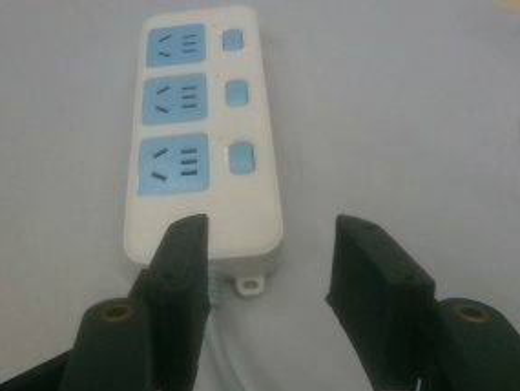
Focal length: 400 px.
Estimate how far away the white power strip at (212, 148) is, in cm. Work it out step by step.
Actual span ~ 7.0 cm
Edges: (131, 144), (271, 152)
Span in the image = sqrt((271 - 131)**2 + (152 - 144)**2) = 140 px
Distance from the camera = focal length * actual span / span in the image = 400 * 7.0 / 140 = 20.0 cm
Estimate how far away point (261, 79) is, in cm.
21.1
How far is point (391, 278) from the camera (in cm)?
7.4
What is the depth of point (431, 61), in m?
0.246
